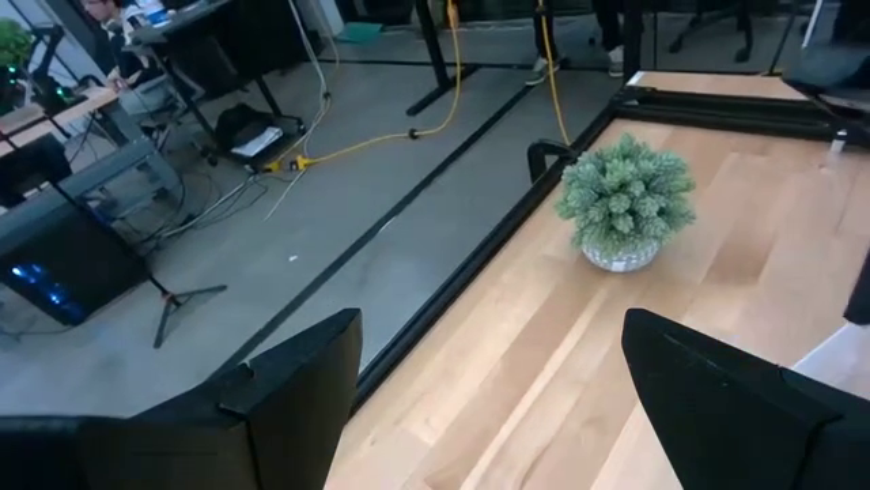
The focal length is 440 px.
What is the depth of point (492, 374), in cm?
47.5
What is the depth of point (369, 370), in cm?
50.8
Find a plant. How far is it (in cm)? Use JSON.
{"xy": [624, 200], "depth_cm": 44.9}
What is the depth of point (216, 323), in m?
1.976
